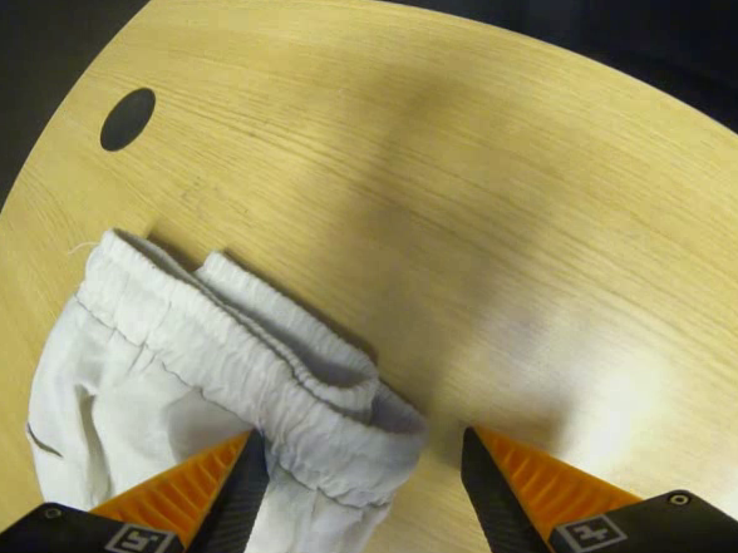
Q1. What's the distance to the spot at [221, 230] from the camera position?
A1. Roughly 7.1 inches

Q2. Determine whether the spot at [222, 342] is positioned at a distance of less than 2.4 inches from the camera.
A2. No

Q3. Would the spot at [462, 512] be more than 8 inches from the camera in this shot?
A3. No

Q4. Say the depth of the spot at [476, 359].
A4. Roughly 5.7 inches

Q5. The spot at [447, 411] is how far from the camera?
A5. Roughly 5.7 inches

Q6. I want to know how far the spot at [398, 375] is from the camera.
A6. Roughly 6.0 inches

